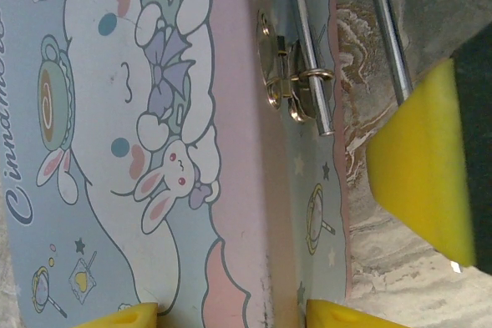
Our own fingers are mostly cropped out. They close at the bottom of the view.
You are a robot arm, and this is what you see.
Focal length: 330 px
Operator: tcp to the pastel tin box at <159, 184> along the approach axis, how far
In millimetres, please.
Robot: 10 mm
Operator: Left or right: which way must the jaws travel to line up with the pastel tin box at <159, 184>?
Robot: Left
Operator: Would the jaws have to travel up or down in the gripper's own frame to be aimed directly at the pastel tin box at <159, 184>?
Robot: Up
